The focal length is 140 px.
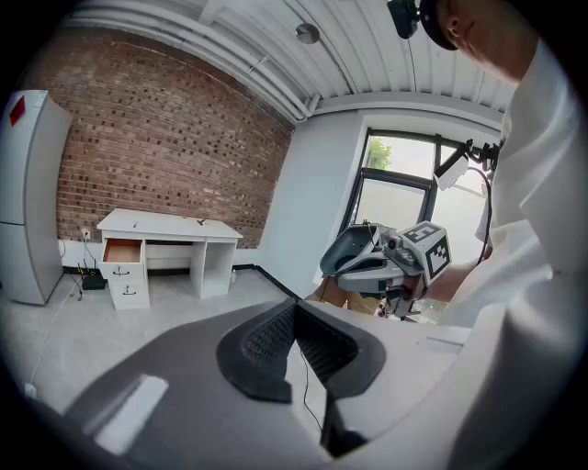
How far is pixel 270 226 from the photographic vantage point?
221.7 cm

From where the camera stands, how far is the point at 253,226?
2115 millimetres

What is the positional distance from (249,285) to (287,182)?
1622 mm

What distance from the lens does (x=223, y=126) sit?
1.284 m

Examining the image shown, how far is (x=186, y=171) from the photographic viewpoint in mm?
1210

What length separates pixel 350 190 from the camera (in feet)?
5.360

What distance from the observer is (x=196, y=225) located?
1.210m

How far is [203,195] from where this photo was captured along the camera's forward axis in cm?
143.8

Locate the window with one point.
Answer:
(404, 184)

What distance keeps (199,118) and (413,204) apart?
2.567 metres

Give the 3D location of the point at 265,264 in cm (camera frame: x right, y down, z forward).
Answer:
(-45.5, 52.1, 224.7)

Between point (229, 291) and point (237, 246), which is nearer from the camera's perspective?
point (229, 291)

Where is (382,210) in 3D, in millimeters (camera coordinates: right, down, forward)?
(1076, -277, 1495)

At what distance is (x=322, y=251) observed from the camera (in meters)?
1.700

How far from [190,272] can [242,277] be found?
0.726 m

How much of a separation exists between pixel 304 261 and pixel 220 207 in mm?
1316

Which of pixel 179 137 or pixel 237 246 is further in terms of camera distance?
pixel 237 246
